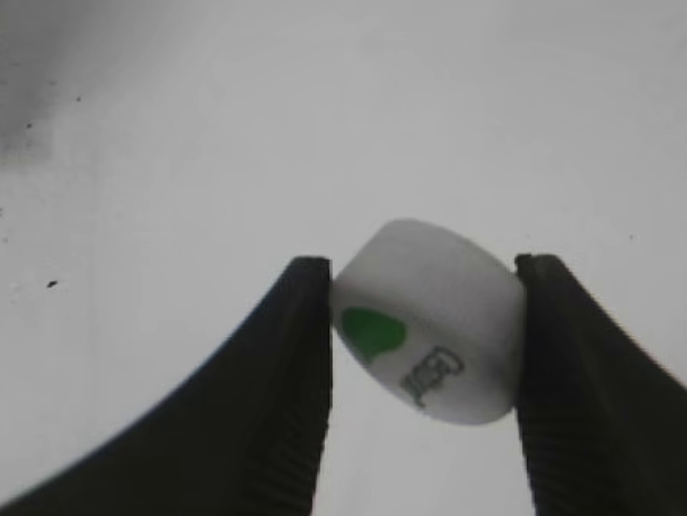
narrower than 1 cm, the small round white plastic cap?
[A] Yes
[B] No
[B] No
please estimate depth for the small round white plastic cap
[A] 10.5 cm
[B] 22.0 cm
[A] 10.5 cm
